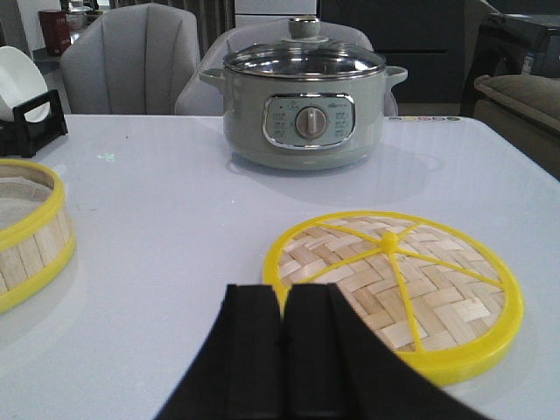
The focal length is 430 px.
In camera coordinates, pixel (434, 293) has a depth of 340 millimetres.
Pixel (530, 327) and pixel (496, 101) differ in depth, and the closer of them is pixel (530, 327).
Checking pixel (186, 109) against pixel (395, 311), the farther from the camera turns out to be pixel (186, 109).
In this image, the depth of pixel (200, 102) is roughly 947 millimetres.
In camera coordinates, pixel (104, 332) has a depth of 348 millimetres.
